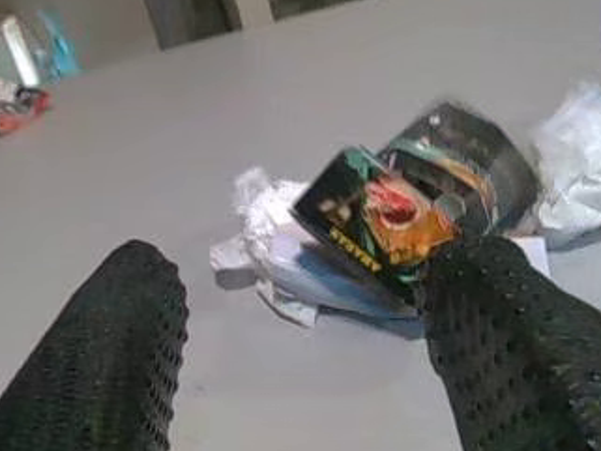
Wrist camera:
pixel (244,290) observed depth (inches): 11.5
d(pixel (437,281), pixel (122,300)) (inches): 1.6
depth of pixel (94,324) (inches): 3.0
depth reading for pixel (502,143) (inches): 11.3
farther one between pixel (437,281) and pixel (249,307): pixel (249,307)
